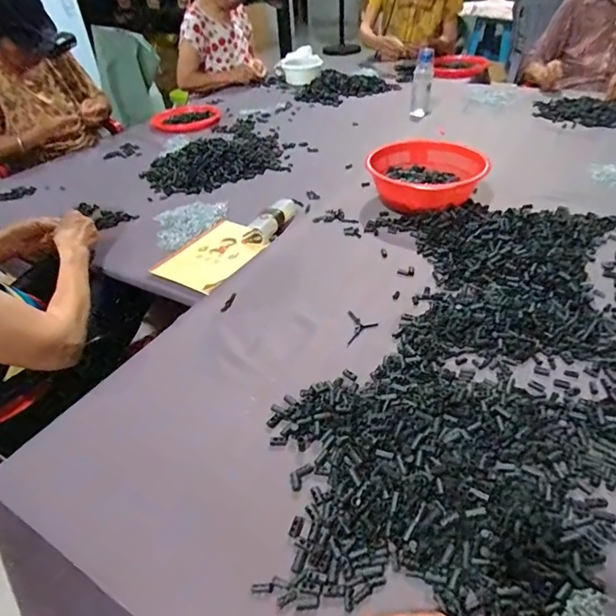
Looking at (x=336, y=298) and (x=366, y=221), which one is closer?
(x=336, y=298)

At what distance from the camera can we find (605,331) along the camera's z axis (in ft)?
2.063

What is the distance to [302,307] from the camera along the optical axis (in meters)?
0.712

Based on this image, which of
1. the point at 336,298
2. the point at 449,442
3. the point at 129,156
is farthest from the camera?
the point at 129,156

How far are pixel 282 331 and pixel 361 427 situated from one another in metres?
0.208

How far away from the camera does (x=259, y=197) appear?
109.7 cm

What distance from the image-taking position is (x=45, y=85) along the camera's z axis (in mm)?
1495

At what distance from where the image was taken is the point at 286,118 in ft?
5.310

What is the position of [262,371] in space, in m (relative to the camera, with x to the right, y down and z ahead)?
(-0.060, 0.084, 0.598)

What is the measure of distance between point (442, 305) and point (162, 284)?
50.7 centimetres

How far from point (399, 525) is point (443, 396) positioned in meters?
0.170

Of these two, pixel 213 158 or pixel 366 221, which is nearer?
pixel 366 221

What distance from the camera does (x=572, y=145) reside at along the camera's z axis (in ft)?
3.809

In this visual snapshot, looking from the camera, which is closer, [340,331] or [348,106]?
[340,331]

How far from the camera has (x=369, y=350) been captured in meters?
0.623

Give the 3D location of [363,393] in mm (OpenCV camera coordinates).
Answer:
(66, 103, 544)

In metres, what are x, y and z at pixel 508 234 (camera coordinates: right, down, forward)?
(0.341, -0.125, 0.769)

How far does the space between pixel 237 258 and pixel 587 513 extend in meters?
0.650

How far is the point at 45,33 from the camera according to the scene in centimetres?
139.7

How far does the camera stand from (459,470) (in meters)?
0.452

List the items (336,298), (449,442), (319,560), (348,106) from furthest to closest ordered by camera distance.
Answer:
(348,106)
(336,298)
(449,442)
(319,560)

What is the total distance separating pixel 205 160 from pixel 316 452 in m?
0.916

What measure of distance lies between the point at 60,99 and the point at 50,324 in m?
1.261
